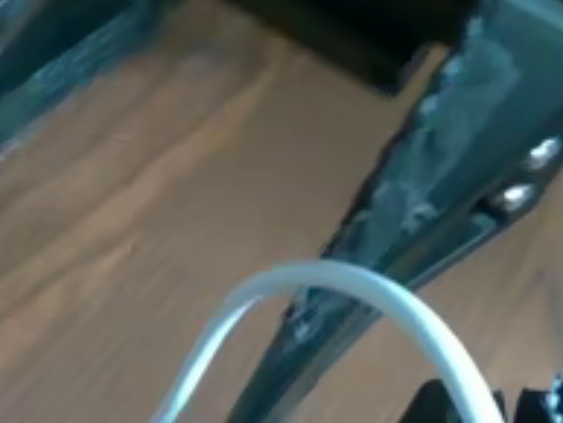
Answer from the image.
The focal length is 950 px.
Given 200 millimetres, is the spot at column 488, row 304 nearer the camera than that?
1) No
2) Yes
1)

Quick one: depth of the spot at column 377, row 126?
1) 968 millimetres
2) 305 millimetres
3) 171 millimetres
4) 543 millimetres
4)

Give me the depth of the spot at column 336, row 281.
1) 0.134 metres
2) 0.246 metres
1)

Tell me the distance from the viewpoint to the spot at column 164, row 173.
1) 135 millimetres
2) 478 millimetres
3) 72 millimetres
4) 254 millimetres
2)

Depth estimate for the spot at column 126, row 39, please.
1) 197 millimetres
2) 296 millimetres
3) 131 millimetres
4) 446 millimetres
1)

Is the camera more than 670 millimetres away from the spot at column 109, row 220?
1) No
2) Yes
1)

